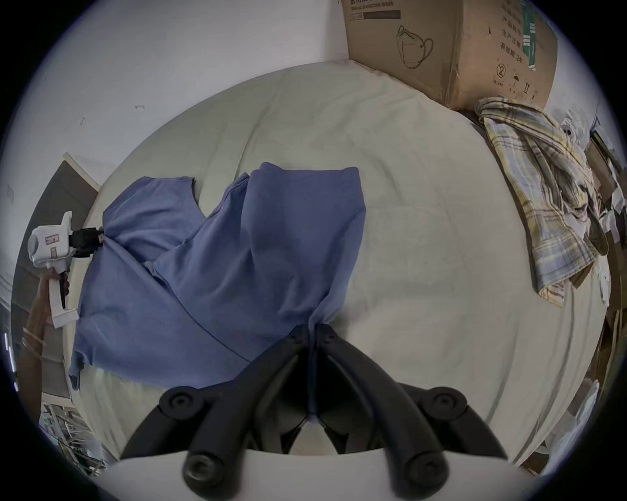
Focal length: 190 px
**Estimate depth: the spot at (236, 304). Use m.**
0.134 m

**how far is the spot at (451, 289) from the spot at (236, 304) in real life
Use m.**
0.167 m

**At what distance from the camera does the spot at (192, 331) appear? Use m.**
0.130 m

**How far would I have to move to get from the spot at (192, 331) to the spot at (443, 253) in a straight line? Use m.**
0.223 m

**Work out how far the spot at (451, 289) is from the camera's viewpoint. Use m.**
0.114 m

